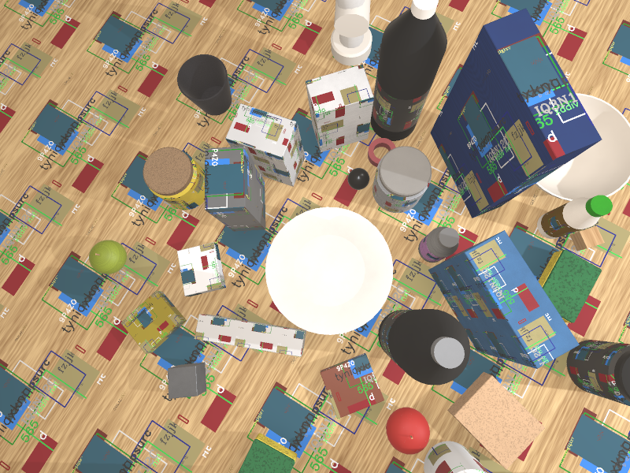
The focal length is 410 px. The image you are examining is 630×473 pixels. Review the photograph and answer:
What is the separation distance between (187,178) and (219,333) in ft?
0.871

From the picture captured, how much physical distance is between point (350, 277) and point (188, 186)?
0.322 metres

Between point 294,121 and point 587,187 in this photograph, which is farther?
point 587,187

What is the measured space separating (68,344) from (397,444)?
0.600 metres

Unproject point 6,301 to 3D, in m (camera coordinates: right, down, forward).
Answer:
(-0.578, 0.122, 0.777)

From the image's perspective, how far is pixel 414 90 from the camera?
0.606 meters

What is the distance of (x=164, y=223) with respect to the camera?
0.784 meters

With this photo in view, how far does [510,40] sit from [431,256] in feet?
1.099

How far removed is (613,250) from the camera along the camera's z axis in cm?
72.4

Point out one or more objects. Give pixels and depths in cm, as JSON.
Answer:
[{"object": "bottle", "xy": [425, 344], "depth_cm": 44.6}, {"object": "box", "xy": [509, 116], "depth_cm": 50.9}, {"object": "jar", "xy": [402, 179], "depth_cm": 65.5}]

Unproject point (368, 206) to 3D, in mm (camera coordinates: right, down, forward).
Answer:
(100, -56, 765)

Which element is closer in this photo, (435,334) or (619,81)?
(435,334)

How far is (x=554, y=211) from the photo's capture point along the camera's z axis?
0.685m

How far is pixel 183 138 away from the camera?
32.02 inches

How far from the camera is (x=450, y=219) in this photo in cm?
75.1

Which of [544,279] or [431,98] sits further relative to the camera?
[431,98]

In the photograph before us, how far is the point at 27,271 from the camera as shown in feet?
2.574

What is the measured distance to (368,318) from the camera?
710 millimetres
